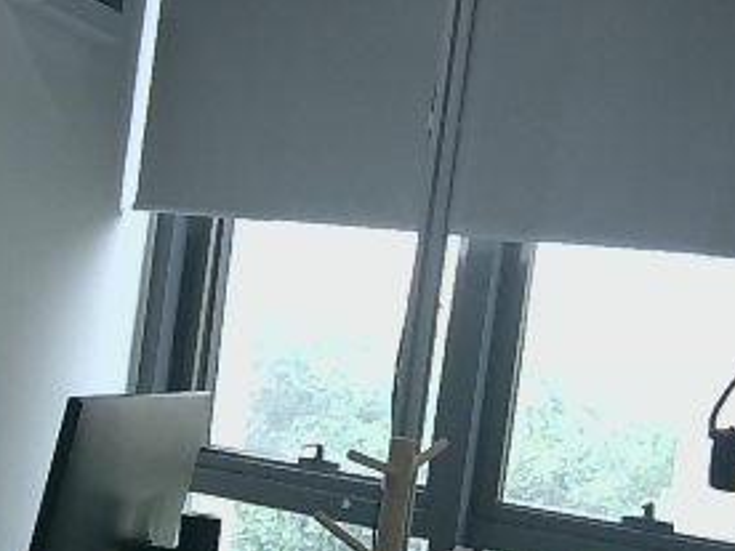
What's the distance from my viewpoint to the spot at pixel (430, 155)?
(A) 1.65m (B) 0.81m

A

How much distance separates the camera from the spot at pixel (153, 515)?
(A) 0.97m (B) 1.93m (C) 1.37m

C

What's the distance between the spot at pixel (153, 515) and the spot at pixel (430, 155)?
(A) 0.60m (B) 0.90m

A

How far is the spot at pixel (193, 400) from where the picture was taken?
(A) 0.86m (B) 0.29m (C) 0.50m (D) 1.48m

D

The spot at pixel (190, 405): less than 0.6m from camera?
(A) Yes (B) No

B

